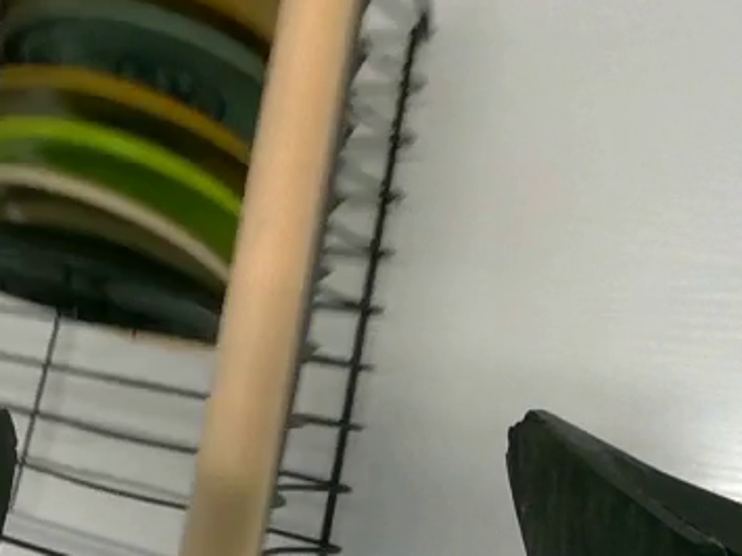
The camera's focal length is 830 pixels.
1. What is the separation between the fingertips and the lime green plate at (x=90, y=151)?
0.190 m
